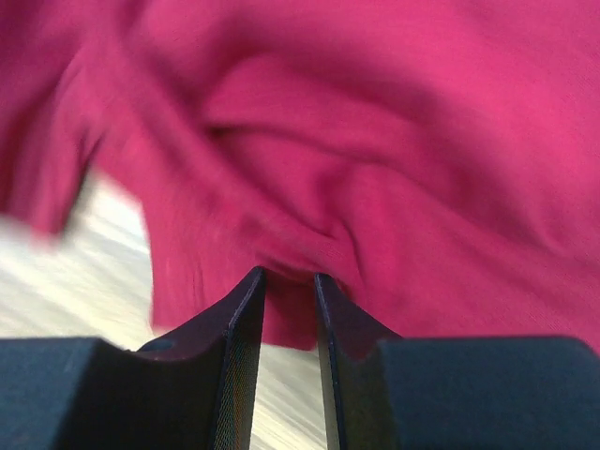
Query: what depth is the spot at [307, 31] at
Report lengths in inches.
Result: 5.2
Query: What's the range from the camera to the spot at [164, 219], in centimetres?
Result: 15.8
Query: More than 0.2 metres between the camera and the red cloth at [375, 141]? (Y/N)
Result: N
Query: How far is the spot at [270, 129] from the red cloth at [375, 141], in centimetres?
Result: 4.1
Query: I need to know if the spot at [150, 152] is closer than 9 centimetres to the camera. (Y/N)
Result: N
